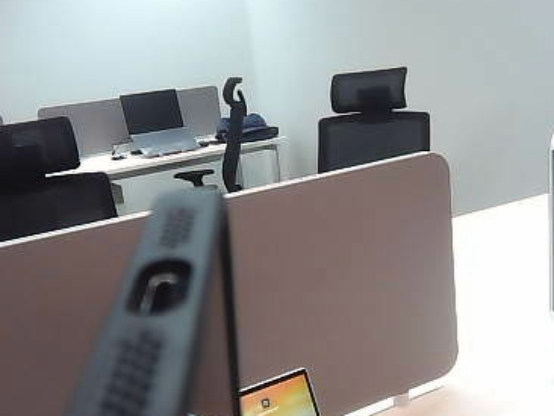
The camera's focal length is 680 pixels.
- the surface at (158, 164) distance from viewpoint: 4.04 m
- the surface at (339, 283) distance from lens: 0.87 m
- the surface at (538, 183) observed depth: 2.91 m
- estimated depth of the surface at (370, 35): 3.78 m
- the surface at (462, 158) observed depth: 3.29 m
